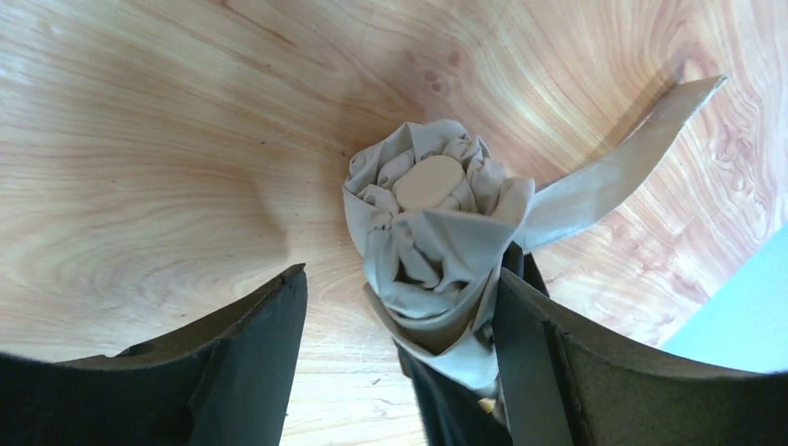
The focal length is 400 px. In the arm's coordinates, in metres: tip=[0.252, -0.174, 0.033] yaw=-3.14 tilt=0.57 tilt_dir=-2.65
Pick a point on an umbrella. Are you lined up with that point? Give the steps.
Umbrella: at (437, 223)
Where the gripper would land: (397, 273)
Error right in the image ≈ 0.001 m
Error up in the image ≈ 0.036 m
Image right, in the arm's axes = (cos(yaw), sin(yaw)) = (cos(-3.14), sin(-3.14)) = (-1.000, -0.002)
Image up, in the arm's axes = (-sin(yaw), cos(yaw)) = (0.002, -1.000)
Move = error right · image right + error up · image up = 0.001 · (-1.000, -0.002) + 0.036 · (0.002, -1.000) = (-0.001, -0.036) m
Goal = tip + move = (0.252, -0.174) + (-0.001, -0.036) = (0.251, -0.210) m
Distance to move = √((-0.001)² + (-0.036)²) = 0.036 m
Lined up (within 0.02 m)? 0.036 ≥ 0.02, so no
